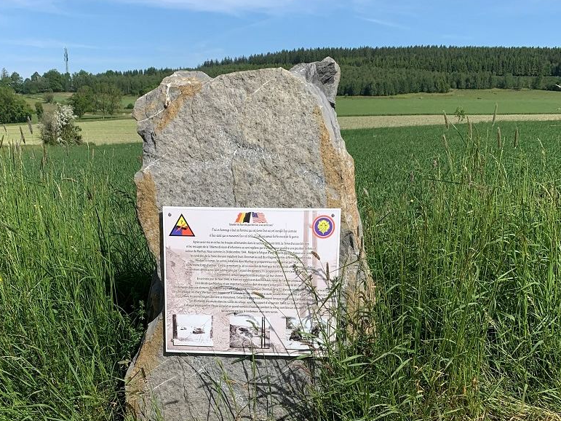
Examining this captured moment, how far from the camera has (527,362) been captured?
113 inches

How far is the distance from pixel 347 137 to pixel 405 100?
1448 inches

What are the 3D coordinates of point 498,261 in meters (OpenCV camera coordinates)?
(1.24, 0.29, 2.91)

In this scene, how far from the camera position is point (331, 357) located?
242 centimetres

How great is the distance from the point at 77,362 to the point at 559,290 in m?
2.71

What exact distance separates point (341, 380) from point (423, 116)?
164 feet

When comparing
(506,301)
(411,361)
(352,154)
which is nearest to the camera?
(411,361)

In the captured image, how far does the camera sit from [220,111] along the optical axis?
2719 mm

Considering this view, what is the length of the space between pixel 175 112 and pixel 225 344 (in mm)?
1291

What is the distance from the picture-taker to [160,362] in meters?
2.76

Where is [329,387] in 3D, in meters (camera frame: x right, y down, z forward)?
(0.24, 0.87, 2.50)

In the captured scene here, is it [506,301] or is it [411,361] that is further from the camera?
[506,301]

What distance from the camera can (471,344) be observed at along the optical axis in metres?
2.45

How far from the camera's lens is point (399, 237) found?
3.00 m

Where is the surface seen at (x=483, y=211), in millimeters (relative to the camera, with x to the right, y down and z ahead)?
(1128, 6, 2847)

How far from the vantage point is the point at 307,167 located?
266 cm

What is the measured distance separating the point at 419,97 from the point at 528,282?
233ft

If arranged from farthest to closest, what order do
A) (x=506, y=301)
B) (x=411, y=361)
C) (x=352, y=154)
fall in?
(x=352, y=154), (x=506, y=301), (x=411, y=361)

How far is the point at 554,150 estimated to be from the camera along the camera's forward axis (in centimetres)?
1592

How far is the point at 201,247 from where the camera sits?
8.81 feet

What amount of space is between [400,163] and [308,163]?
13.5m

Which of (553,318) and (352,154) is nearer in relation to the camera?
(553,318)

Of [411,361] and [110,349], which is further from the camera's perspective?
[110,349]
